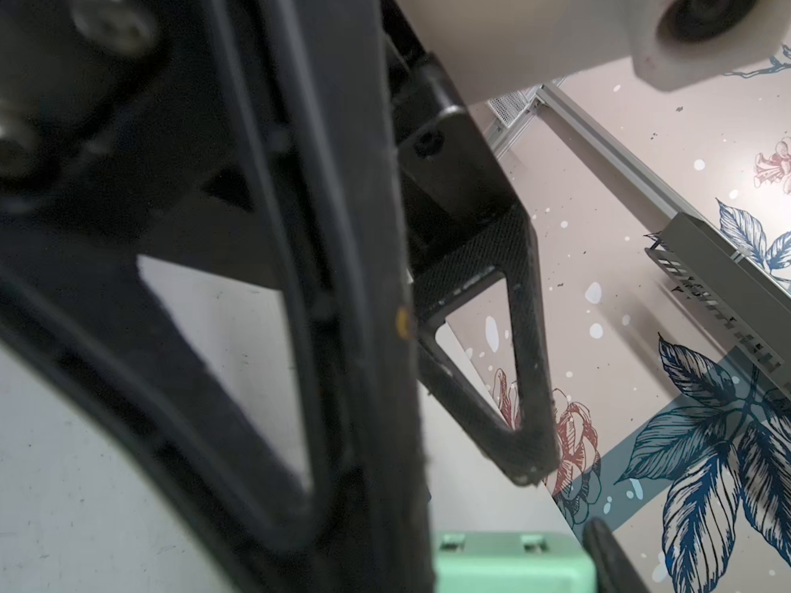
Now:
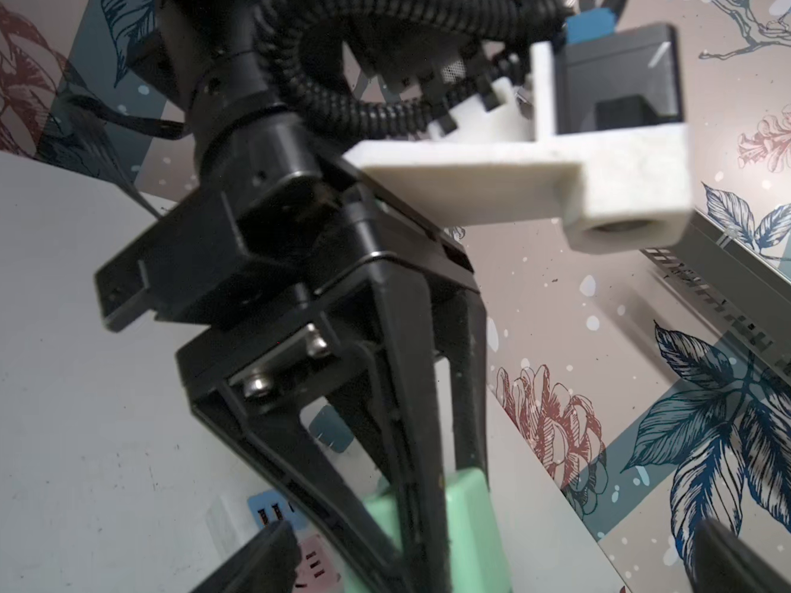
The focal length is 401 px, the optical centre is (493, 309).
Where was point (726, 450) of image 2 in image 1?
[723, 469]
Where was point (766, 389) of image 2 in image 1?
[767, 411]
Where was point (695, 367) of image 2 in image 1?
[697, 384]
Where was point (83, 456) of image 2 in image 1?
[69, 422]
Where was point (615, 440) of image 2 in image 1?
[610, 451]
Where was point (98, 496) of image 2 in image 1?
[82, 465]
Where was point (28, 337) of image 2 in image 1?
hidden
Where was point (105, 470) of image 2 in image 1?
[92, 439]
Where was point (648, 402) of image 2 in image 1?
[647, 415]
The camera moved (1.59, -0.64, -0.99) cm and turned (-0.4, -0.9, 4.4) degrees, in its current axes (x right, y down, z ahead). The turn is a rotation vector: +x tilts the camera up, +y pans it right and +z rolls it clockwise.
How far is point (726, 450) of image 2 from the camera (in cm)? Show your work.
Same point in image 1: (723, 469)
Lens distortion: small, but non-square pixels can throw off triangulation
Estimated depth ≈ 56.7 cm
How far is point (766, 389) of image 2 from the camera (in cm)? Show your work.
Same point in image 1: (767, 411)
Lens distortion: small
Corrected for the turn = (767, 411) rotated by (0.4, 0.9, -4.4) degrees = (783, 387)
Shift in x = 783 - 766 = 17 px
Pixels from centre = 783 - 493 = 290 px
Depth = (focal length × move right - pixels from centre × move ahead) / shift = (401 × 1.59 - 290 × (-0.99)) / 17 = (637.59 - (-287.1)) / 17 = 924.69 / 17 = 54.4 cm
